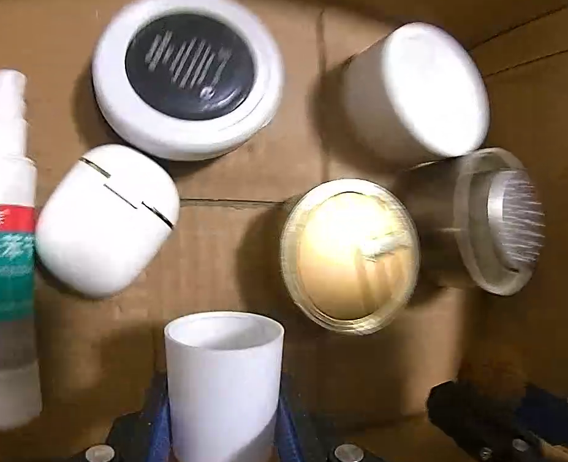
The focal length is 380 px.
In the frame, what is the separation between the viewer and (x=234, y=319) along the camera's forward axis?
0.107 meters

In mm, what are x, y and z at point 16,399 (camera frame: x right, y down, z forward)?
(-90, 55, 94)

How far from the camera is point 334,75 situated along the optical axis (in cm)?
18.2

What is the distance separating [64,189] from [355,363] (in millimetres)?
155

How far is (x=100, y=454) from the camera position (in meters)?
0.059

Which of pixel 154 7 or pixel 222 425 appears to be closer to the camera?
pixel 222 425

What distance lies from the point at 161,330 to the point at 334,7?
190mm

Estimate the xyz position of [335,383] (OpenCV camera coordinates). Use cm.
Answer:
(2.8, 7.5, 17.6)

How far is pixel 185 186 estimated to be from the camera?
0.152 metres

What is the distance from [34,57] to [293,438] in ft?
0.570

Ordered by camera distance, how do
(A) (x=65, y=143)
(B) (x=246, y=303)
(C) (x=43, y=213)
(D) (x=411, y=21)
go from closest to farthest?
(C) (x=43, y=213) < (A) (x=65, y=143) < (B) (x=246, y=303) < (D) (x=411, y=21)

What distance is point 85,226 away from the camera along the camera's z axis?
11.6cm

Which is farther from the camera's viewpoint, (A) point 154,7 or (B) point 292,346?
(B) point 292,346

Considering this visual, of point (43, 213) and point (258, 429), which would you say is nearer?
point (258, 429)

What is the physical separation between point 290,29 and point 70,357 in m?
0.185

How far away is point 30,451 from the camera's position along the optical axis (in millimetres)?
116

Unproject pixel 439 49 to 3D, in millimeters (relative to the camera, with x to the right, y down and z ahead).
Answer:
(77, -89, 156)

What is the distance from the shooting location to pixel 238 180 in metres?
0.161

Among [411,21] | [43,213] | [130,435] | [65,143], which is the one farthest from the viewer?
[411,21]

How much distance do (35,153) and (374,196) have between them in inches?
5.55

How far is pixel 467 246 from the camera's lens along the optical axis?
0.151 m

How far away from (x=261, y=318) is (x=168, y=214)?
53 mm

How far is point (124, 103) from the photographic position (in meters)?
0.117
